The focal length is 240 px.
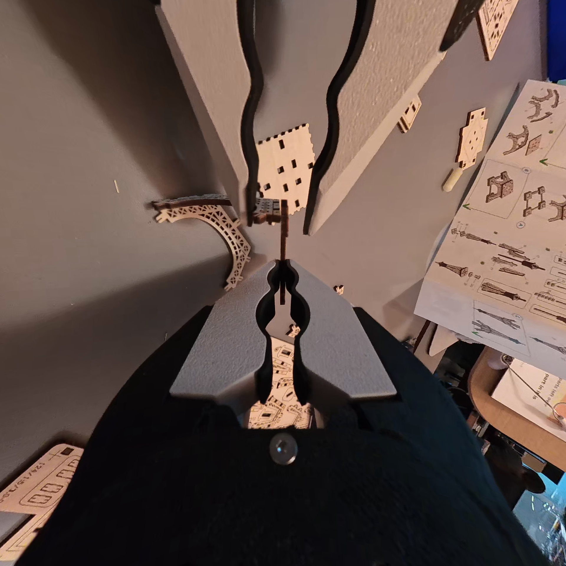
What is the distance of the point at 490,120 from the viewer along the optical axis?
278 mm

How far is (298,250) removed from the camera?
0.178 m

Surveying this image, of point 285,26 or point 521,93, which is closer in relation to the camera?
point 285,26

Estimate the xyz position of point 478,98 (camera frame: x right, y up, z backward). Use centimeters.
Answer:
(20.5, 19.4, -24.9)

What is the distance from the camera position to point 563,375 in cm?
21.3

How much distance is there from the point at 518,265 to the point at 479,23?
243 millimetres

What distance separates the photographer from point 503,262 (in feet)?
0.932

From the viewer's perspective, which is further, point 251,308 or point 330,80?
point 330,80

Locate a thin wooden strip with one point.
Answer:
(284, 233)

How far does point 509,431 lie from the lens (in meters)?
0.277

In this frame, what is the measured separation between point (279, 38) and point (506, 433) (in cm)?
43.0

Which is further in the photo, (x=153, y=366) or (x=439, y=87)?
(x=439, y=87)

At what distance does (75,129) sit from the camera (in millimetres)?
93

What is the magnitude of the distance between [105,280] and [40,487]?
0.385 feet

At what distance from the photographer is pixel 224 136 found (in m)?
0.074

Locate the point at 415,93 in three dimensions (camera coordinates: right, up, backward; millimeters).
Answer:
(37, 53, -67)

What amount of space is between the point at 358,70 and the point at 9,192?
126 mm

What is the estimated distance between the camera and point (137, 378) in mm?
68
